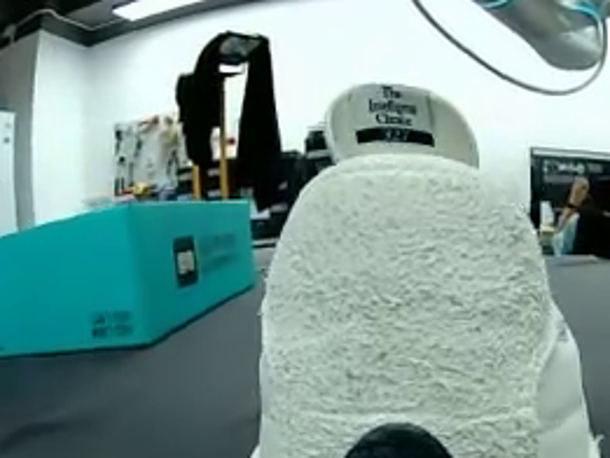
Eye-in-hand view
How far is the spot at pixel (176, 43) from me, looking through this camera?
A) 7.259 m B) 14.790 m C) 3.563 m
C
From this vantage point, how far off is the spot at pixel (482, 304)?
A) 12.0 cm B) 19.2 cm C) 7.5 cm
C
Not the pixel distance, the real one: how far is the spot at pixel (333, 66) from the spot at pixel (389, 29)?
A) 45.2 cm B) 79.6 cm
A
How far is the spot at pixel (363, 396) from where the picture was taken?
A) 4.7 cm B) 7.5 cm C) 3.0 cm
B
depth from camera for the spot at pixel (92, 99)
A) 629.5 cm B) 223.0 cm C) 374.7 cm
C
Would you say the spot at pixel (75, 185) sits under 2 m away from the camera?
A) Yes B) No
B
